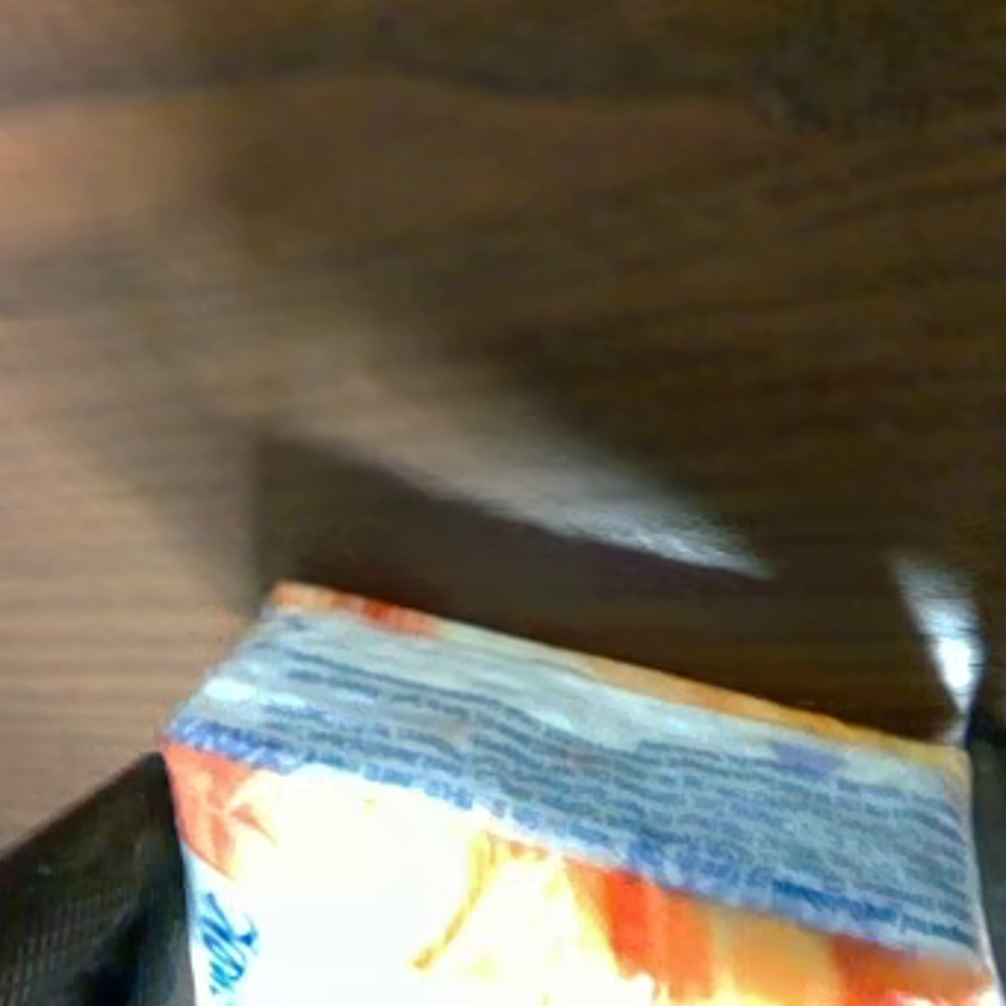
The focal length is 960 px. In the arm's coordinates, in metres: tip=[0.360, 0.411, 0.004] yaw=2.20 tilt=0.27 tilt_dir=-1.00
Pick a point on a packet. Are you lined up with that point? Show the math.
Packet: at (503, 824)
Spot straight below the gripper: (555, 822)
Error right in the image ~ 0.000 m
Error up in the image ~ 0.014 m
Image right, in the arm's axes = (cos(yaw), sin(yaw)) = (cos(2.20), sin(2.20)) = (-0.589, 0.808)
Image up, in the arm's axes = (-sin(yaw), cos(yaw)) = (-0.808, -0.589)
Move = error right * image right + error up * image up = 0.000 * (-0.589, 0.808) + 0.014 * (-0.808, -0.589) = (-0.011, -0.008) m
New position = tip + move = (0.360, 0.411) + (-0.011, -0.008) = (0.349, 0.403) m
Distance to move = sqrt((-0.011)**2 + (-0.008)**2) = 0.014 m
Lined up (within 0.02 m)? 0.014 < 0.02, so yes
